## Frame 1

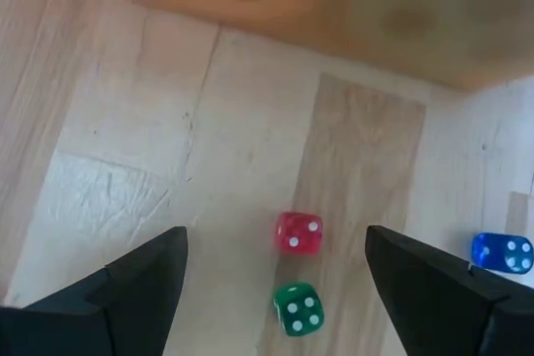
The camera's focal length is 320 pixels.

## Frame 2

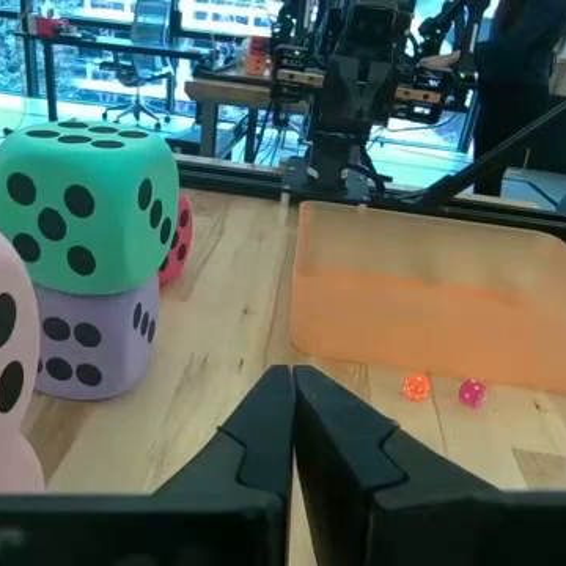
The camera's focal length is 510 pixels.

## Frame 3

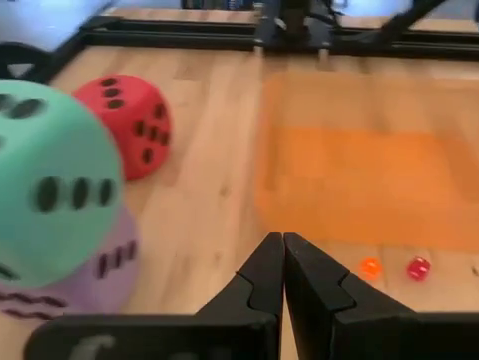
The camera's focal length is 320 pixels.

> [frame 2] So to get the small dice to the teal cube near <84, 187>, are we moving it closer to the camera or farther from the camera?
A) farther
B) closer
B
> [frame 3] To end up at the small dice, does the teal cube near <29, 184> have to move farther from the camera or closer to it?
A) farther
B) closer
A
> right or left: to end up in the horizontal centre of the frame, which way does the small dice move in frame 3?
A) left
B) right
B
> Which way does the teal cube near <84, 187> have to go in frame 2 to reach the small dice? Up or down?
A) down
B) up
A
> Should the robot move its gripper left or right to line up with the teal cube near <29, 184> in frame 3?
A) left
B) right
A
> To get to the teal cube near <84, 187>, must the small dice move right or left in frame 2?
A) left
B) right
A
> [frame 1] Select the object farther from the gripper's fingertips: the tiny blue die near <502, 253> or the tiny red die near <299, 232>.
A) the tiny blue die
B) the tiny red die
A
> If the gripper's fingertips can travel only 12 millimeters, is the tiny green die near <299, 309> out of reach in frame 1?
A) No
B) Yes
B
